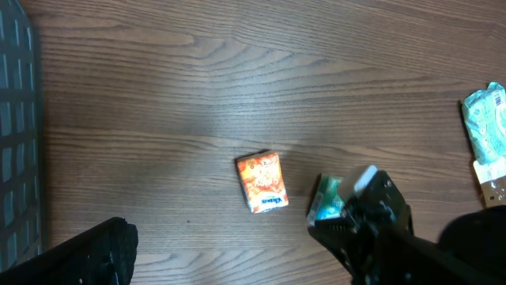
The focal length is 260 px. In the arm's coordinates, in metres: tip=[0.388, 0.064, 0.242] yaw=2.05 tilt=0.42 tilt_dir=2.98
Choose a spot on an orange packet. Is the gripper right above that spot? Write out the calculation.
Orange packet: at (258, 166)
Where the gripper would land: (204, 145)
Gap right in the picture ≈ 0.065 m
Gap up in the picture ≈ -0.025 m
Picture right, in the arm's axes = (cos(yaw), sin(yaw)) = (cos(2.05), sin(2.05)) = (-0.461, 0.887)
Picture up, in the arm's axes = (-sin(yaw), cos(yaw)) = (-0.887, -0.461)
Move = gap right · picture right + gap up · picture up = 0.065 · (-0.461, 0.887) + (-0.025) · (-0.887, -0.461) = (-0.008, 0.069) m
New position = tip + move = (0.388, 0.064) + (-0.008, 0.069) = (0.380, 0.133) m
Distance to move = √((-0.008)² + 0.069²) = 0.069 m
Lined up (within 0.02 m)? 0.069 ≥ 0.02, so no
